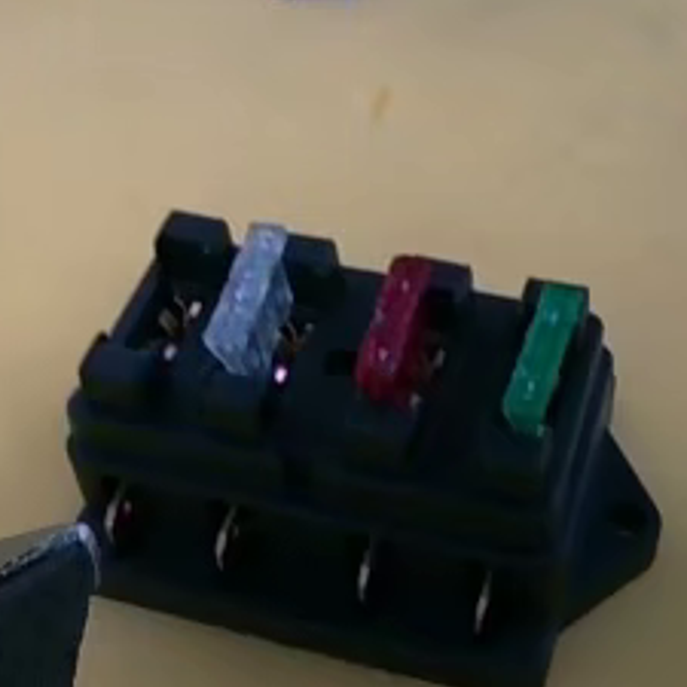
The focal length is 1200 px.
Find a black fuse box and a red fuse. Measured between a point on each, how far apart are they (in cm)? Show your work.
Black fuse box: at (316, 502), depth ≈ 13.8 cm
Red fuse: at (389, 367), depth ≈ 13.1 cm
Difference in the image plane ≈ 1.7 cm
Depth difference = 13.8 − 13.1 = 0.7 cm
Total distance = √(difference in the image plane² + depth difference²) = √(1.7² + 0.7²) = 1.8 cm
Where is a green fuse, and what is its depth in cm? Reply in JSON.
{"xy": [560, 306], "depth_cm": 13.5}
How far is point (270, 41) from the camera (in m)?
0.24
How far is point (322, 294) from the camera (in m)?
0.15
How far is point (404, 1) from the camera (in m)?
0.24
